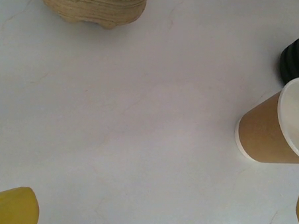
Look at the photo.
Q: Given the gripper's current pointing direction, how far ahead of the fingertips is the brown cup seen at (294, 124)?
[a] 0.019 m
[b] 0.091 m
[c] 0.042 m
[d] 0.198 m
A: d
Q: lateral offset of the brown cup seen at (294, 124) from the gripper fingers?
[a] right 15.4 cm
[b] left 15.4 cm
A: a
